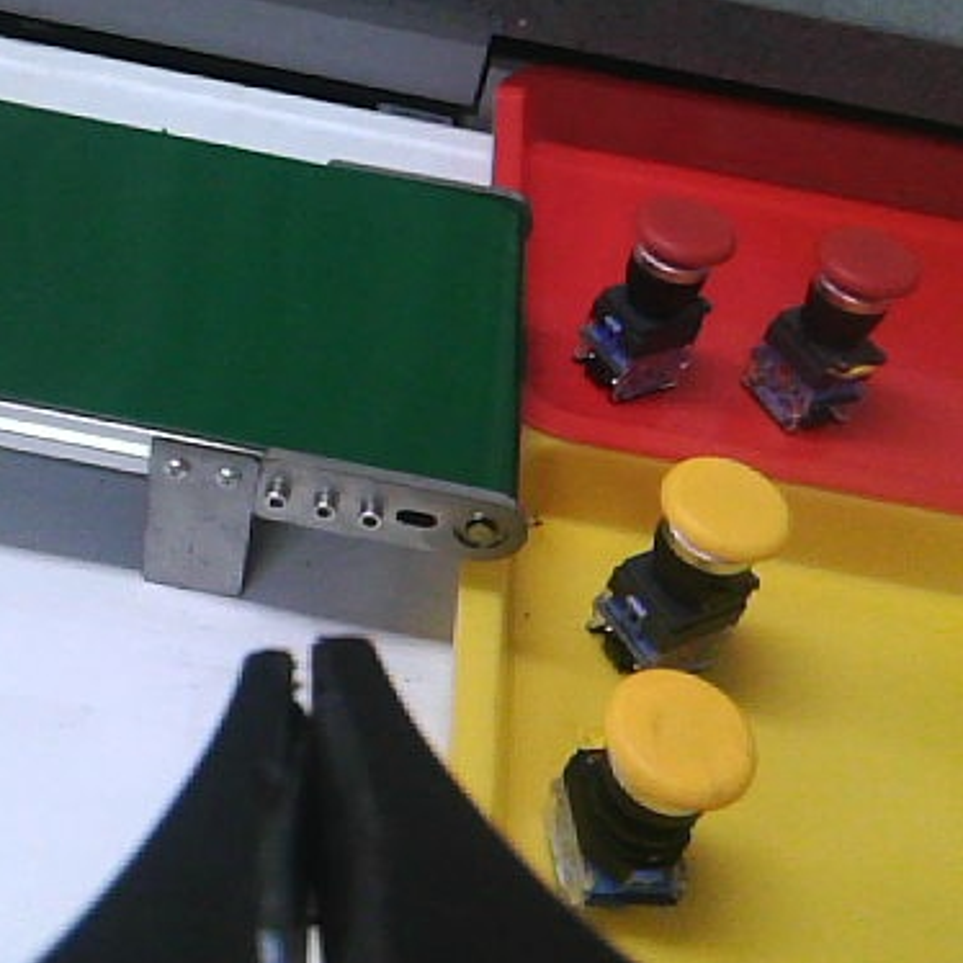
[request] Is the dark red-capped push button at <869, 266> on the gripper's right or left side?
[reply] right
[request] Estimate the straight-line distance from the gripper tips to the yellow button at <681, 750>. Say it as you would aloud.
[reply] twenty-two centimetres
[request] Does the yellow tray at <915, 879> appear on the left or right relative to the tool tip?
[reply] right
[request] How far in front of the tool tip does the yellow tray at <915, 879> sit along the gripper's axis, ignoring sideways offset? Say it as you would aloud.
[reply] twenty-one centimetres
